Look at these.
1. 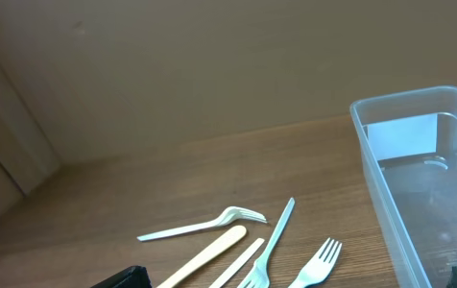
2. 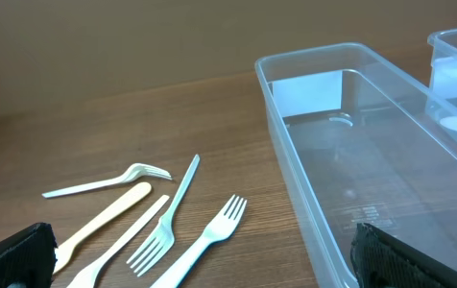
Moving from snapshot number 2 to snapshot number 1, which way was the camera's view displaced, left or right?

left

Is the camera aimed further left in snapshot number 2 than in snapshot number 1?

no

